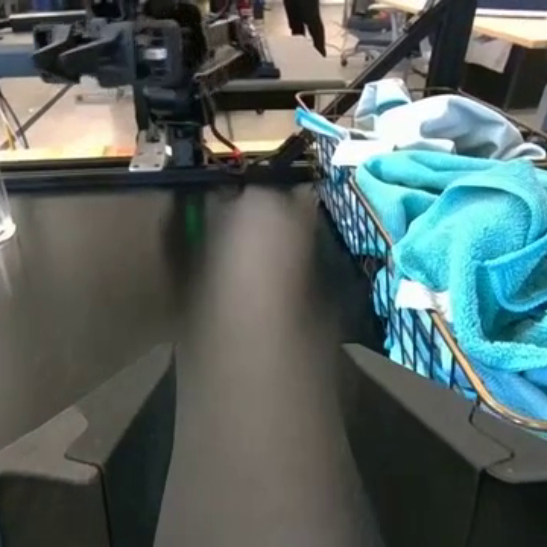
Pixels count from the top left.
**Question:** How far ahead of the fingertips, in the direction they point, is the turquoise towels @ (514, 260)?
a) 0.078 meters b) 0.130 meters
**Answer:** b

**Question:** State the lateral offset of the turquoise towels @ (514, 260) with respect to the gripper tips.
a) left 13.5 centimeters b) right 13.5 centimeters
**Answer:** b

